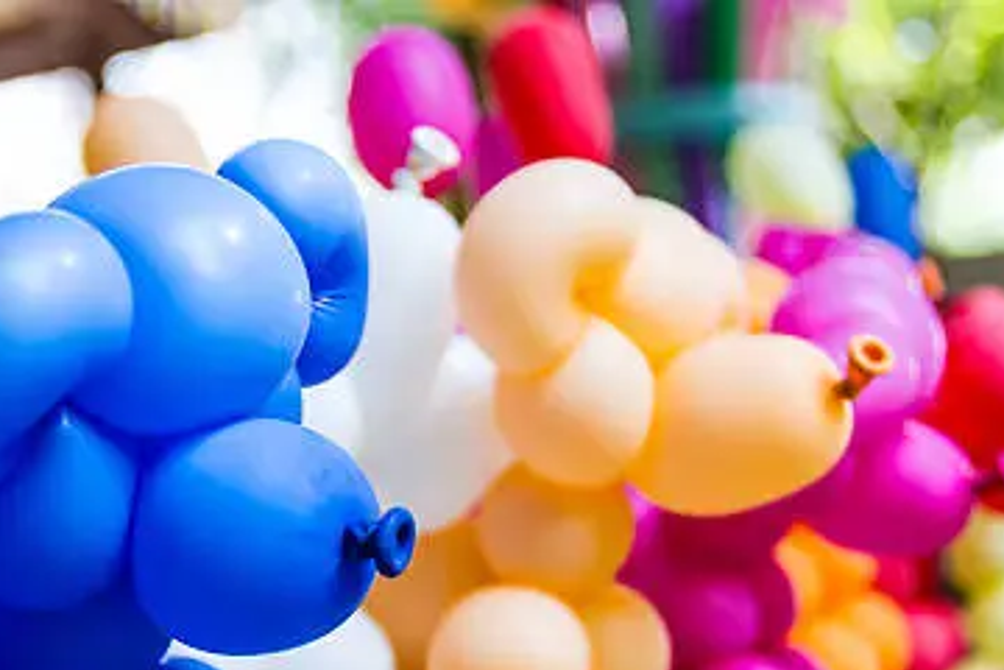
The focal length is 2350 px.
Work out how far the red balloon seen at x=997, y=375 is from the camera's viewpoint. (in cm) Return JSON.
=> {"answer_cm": 105.0}
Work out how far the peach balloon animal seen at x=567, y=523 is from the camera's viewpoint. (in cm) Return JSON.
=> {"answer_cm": 94.8}
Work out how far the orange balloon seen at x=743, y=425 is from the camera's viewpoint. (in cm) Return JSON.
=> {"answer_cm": 89.1}
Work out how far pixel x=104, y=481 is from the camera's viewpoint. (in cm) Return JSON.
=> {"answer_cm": 74.0}
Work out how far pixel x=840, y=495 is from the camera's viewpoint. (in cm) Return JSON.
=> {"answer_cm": 97.2}
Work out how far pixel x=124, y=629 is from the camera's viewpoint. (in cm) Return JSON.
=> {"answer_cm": 78.0}
